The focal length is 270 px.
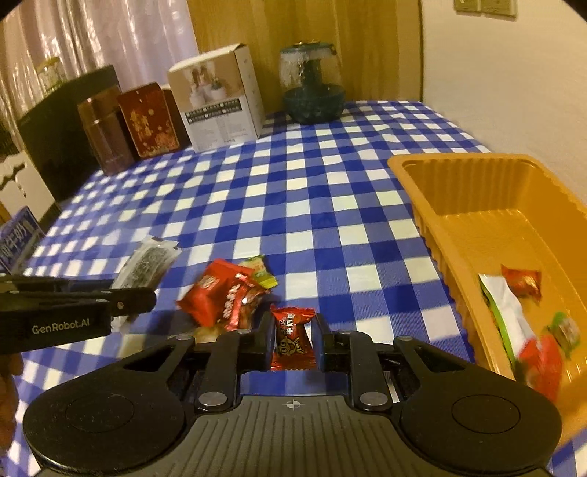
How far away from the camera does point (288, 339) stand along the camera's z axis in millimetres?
129

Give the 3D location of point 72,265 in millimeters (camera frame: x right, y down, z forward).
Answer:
(-332, 16, 317)

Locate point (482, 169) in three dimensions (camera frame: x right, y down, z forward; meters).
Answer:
(0.210, -0.093, 0.239)

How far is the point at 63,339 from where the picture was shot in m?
0.09

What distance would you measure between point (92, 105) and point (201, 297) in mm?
534

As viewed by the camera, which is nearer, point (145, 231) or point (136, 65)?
point (145, 231)

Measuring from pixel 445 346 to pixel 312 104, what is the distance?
460 mm

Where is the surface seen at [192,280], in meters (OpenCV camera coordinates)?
(-0.102, 0.027, 0.267)

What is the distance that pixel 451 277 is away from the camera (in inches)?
7.36

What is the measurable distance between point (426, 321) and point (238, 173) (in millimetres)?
333

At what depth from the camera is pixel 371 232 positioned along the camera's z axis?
27.3 centimetres

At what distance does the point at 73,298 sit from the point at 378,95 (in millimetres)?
684

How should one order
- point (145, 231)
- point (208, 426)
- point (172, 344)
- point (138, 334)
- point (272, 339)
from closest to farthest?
point (208, 426) → point (172, 344) → point (272, 339) → point (138, 334) → point (145, 231)

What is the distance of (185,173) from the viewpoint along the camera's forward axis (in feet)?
1.45

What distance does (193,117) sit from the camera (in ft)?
1.46

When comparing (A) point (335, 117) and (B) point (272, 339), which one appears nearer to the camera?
(B) point (272, 339)

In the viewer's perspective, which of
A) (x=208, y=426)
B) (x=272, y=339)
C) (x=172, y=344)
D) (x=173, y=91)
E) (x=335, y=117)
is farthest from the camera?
(x=335, y=117)

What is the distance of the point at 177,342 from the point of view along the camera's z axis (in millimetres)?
84

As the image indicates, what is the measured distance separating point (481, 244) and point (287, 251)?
0.20 meters

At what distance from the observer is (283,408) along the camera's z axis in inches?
2.16

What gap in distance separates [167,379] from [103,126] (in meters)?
0.62

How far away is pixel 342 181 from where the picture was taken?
1.128 feet

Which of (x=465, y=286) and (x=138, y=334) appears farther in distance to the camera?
(x=138, y=334)
